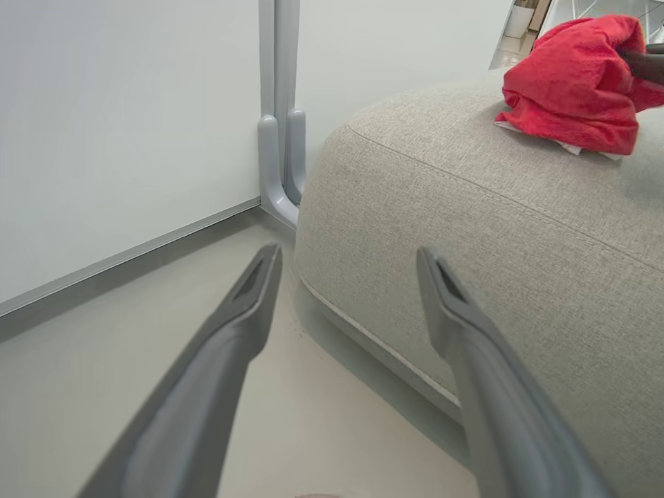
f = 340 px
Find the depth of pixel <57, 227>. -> 0.424 m
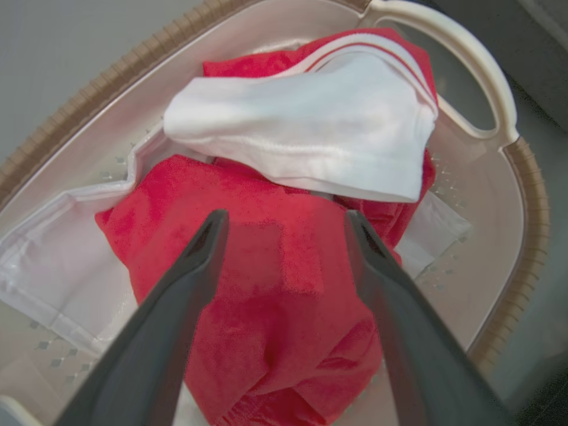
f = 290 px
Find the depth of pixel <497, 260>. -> 0.176 m
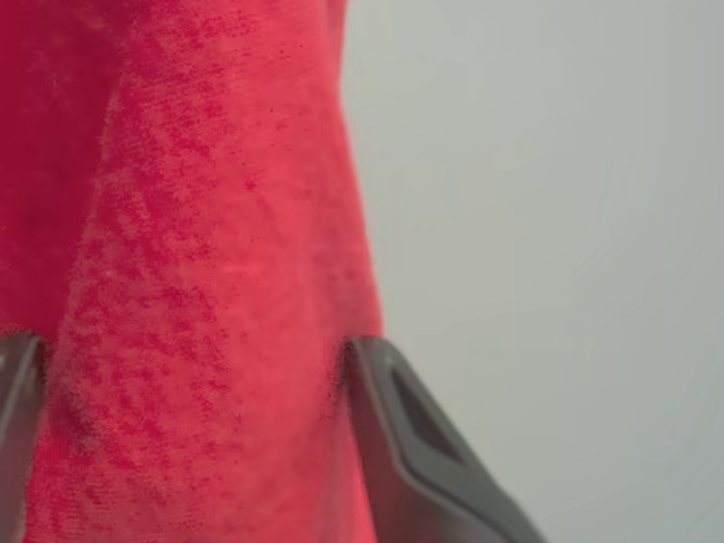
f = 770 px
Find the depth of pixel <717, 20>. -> 0.525 m
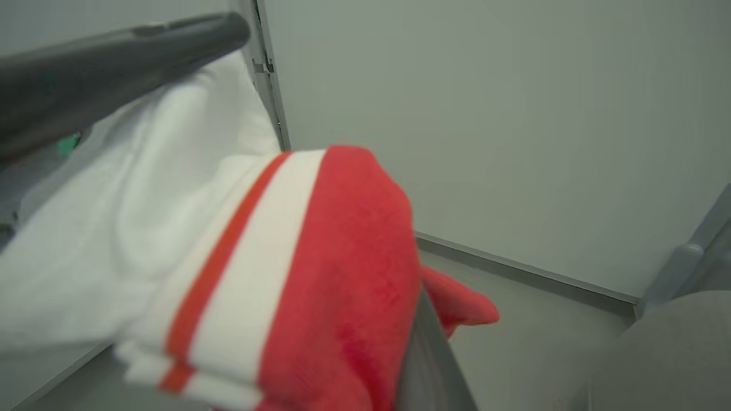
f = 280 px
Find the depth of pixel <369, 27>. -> 0.566 m
